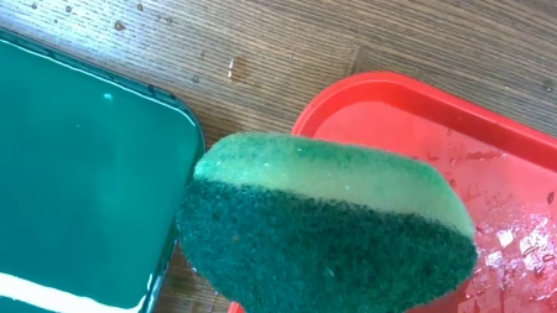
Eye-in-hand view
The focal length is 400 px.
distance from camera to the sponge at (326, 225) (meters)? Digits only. 0.070
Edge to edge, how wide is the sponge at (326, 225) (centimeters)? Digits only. 4.7
